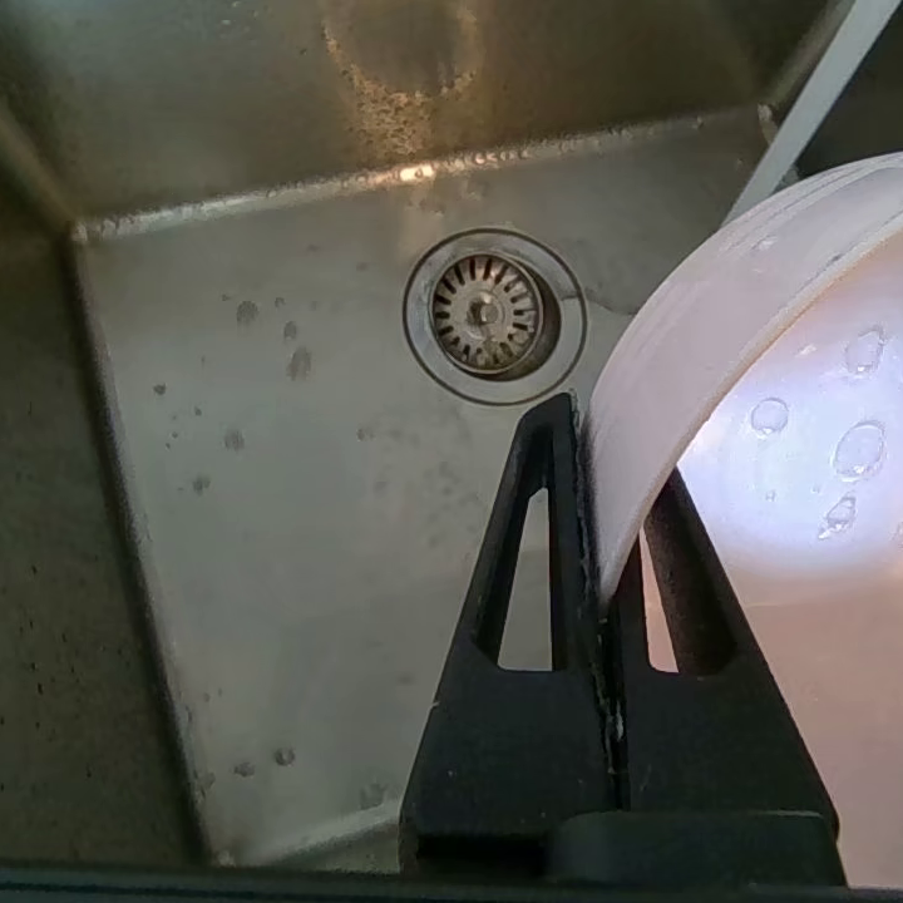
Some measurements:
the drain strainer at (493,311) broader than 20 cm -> nope
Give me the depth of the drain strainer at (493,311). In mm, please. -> 517 mm
